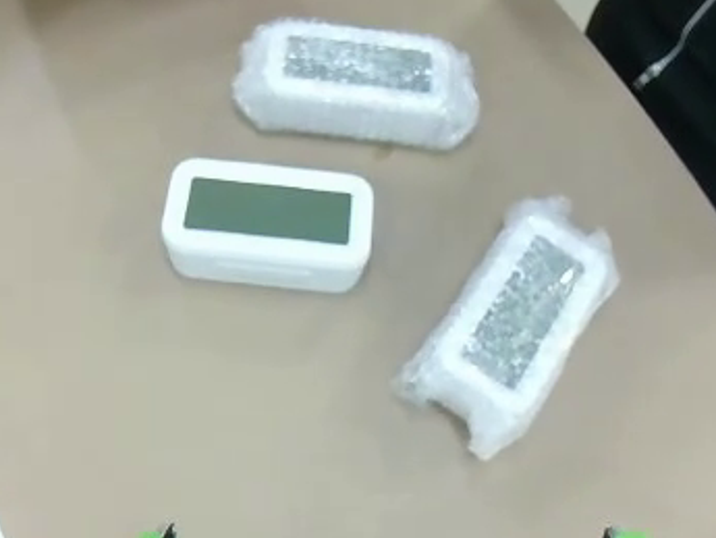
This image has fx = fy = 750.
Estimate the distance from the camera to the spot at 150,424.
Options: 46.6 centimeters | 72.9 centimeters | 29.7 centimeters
46.6 centimeters
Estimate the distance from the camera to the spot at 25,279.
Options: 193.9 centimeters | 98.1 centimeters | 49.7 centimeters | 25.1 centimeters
49.7 centimeters
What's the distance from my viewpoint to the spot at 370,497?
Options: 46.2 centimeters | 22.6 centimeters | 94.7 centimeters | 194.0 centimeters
46.2 centimeters
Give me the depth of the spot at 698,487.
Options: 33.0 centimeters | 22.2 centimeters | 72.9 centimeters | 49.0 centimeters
49.0 centimeters
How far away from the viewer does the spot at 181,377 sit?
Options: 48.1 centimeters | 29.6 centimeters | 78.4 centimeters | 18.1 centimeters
48.1 centimeters
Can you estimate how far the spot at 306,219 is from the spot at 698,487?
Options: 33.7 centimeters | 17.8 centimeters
33.7 centimeters
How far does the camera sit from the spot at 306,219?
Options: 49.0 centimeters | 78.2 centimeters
49.0 centimeters
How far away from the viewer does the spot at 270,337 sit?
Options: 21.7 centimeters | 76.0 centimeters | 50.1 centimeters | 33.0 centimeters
50.1 centimeters
